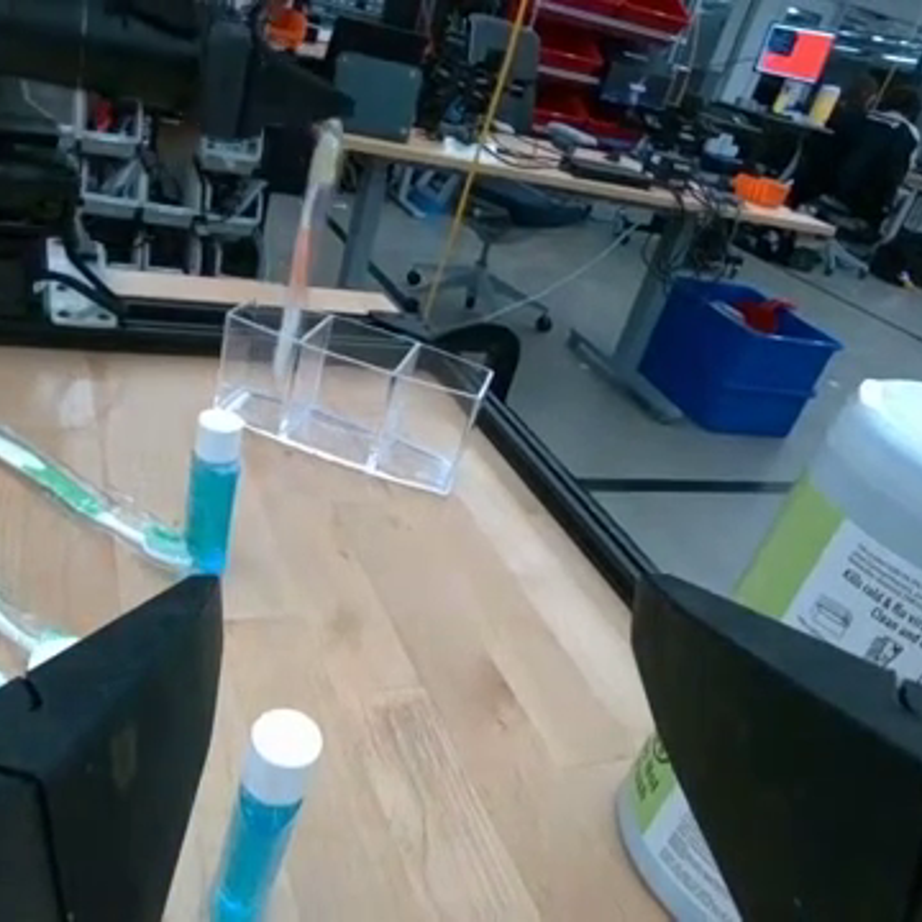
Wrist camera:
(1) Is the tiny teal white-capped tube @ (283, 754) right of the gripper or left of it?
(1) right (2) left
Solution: (2)
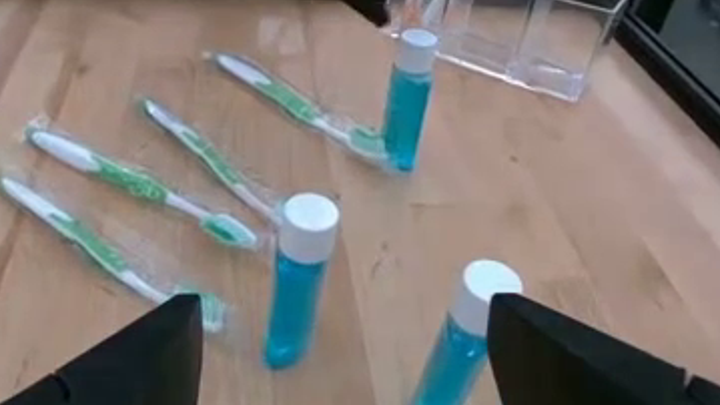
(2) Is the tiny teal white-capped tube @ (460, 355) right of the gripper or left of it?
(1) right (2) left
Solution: (1)
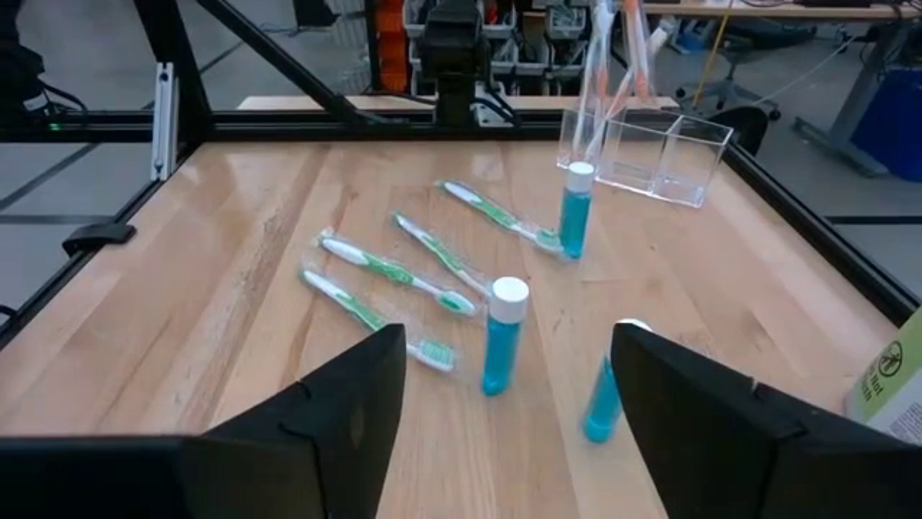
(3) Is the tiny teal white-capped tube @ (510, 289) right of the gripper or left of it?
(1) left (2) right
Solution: (2)
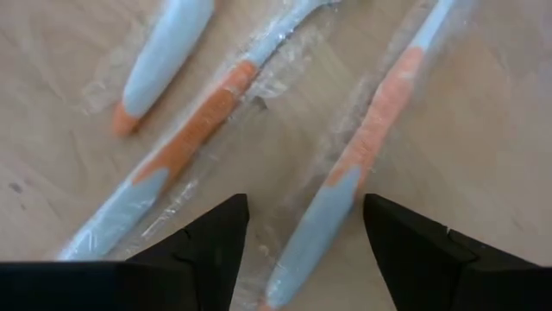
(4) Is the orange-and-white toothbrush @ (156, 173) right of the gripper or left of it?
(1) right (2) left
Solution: (2)
